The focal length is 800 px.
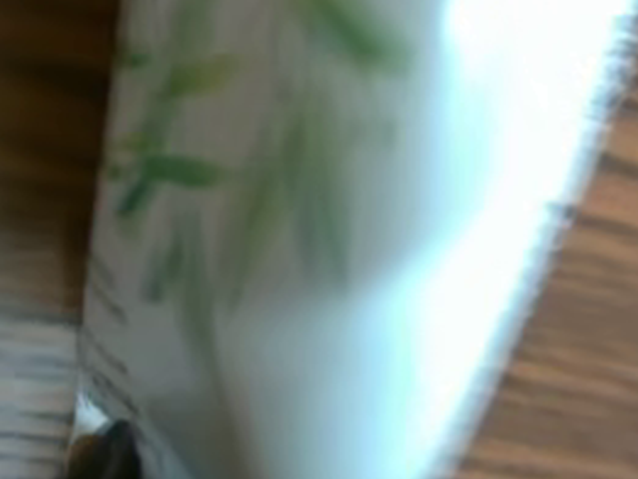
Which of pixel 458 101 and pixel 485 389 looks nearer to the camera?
pixel 458 101

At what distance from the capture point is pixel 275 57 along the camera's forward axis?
8.8cm

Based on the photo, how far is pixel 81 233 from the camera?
0.104 meters

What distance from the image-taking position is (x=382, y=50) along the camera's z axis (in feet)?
0.298

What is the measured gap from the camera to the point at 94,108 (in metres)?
0.098

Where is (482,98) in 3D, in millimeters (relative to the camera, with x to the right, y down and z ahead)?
(20, -17, 98)

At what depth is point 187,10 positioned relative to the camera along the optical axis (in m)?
0.088

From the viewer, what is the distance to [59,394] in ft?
0.366

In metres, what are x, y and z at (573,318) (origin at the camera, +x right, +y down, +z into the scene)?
(0.040, 0.012, 0.133)

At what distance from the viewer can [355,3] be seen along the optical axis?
88mm

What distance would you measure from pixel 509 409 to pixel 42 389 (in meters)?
0.074

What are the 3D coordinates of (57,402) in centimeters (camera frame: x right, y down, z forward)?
(-3.7, 2.3, 11.2)

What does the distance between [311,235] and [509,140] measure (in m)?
0.030

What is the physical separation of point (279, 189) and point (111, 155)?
0.98 inches

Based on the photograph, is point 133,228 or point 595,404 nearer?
point 133,228

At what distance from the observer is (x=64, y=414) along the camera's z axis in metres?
0.113

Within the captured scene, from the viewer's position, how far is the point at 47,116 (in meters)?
0.097

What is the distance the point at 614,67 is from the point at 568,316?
40 mm

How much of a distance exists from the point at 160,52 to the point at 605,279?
8.1 cm

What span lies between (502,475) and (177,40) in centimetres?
9.4
